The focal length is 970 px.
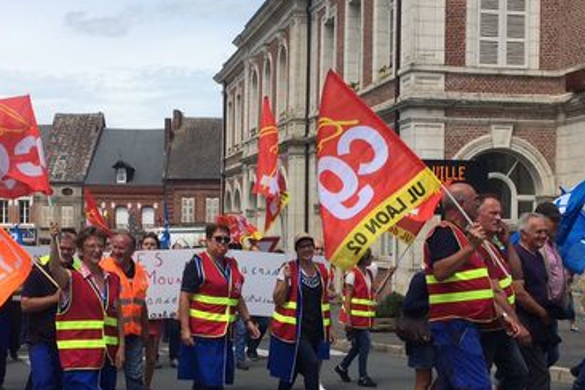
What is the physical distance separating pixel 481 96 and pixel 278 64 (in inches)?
640

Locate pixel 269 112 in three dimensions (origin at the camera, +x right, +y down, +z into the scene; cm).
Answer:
(-42, -148, 1764)

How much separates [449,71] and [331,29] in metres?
9.59

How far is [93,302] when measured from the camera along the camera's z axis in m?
7.06

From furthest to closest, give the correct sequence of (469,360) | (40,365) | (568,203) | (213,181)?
(213,181) > (568,203) > (40,365) > (469,360)

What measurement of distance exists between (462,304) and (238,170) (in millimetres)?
41273

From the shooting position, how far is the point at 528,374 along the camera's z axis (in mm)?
7563

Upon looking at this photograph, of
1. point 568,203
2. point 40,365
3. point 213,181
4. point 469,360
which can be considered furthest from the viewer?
point 213,181

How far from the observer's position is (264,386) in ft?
37.4

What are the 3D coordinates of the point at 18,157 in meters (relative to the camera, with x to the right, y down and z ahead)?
(-3.26, -0.45, 11.68)

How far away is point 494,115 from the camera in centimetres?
2334

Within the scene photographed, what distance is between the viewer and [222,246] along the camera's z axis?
7.90 m

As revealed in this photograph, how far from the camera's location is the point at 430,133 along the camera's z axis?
903 inches

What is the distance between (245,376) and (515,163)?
43.7 feet

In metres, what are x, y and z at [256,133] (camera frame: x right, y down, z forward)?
(-1.56, -2.67, 42.55)

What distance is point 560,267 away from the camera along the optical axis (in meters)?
8.04

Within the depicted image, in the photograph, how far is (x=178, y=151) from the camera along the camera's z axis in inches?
2919

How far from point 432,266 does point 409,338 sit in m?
1.58

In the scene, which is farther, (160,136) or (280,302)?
(160,136)

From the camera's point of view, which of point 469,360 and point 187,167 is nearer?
point 469,360

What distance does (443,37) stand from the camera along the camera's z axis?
23215mm

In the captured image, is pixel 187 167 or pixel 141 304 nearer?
pixel 141 304

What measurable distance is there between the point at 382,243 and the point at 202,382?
18237 millimetres
